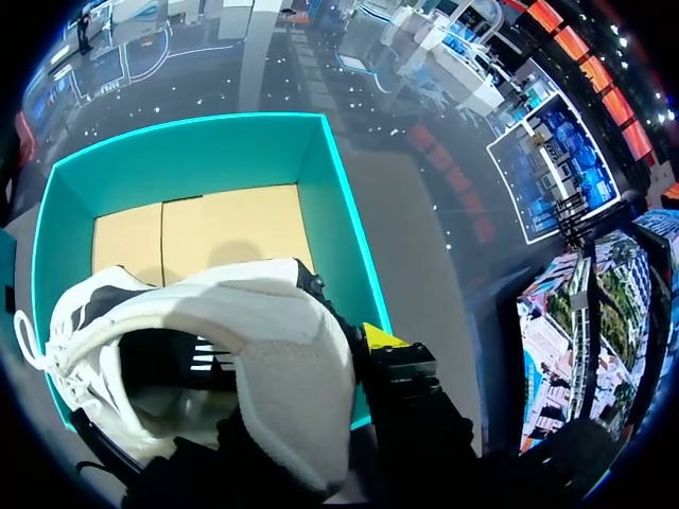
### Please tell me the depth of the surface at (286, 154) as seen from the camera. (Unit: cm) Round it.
26 cm

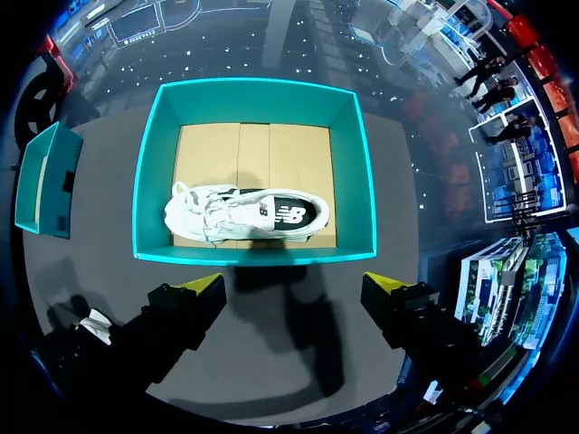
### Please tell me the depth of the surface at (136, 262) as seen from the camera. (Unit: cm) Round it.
31 cm

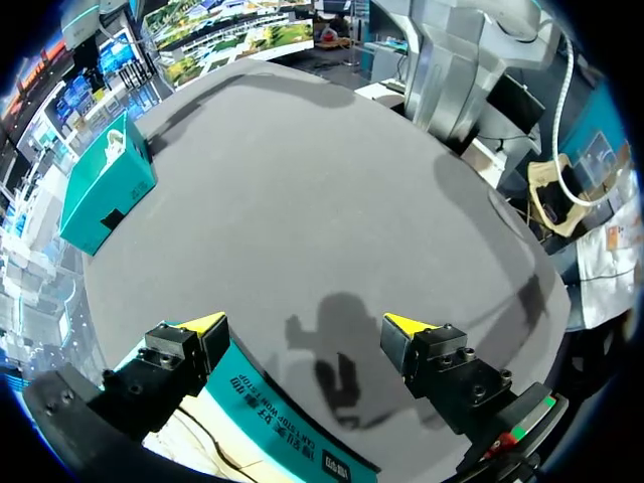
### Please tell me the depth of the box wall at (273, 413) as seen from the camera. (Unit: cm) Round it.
21 cm

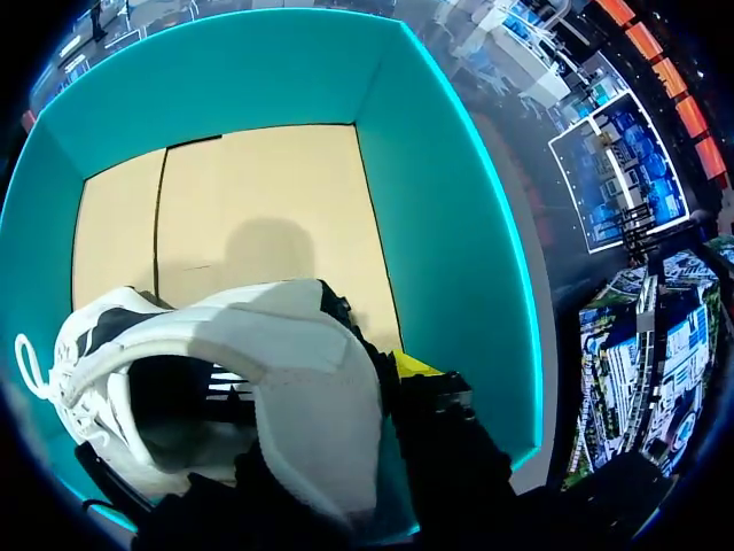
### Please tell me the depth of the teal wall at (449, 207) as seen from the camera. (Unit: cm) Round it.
13 cm

